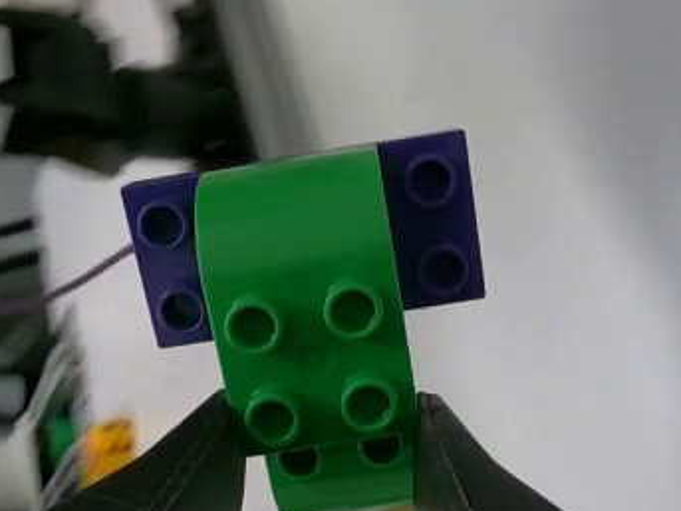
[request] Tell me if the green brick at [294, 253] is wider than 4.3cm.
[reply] no
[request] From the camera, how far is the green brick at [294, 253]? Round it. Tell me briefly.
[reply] Looks like 13cm.
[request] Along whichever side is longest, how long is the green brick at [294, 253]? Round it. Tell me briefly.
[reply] Around 5cm long.
